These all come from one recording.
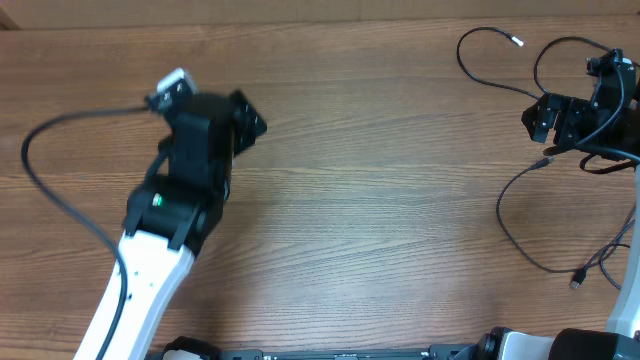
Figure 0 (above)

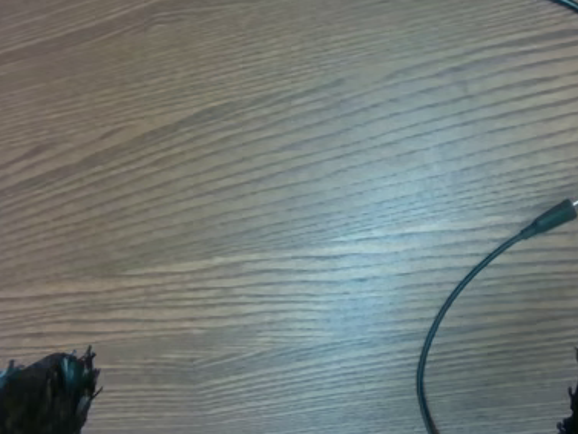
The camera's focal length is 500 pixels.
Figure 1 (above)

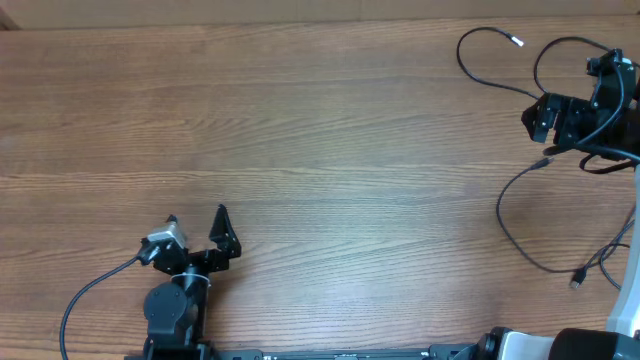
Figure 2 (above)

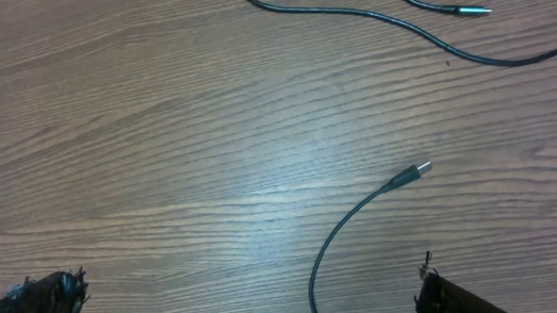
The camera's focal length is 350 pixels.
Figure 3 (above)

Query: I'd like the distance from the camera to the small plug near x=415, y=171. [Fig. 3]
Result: ~13.3in.
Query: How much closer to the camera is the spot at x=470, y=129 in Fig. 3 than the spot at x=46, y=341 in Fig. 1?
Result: 3.5in.
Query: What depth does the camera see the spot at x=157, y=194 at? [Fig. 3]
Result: ~14.8in.
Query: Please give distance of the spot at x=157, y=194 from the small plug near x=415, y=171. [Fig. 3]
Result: ~10.6in.
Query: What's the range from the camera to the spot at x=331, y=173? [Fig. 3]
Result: ~14.0in.
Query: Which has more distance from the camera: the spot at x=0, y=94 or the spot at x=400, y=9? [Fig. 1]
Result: The spot at x=0, y=94.
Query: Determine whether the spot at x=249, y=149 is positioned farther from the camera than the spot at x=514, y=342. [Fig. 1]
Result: Yes.
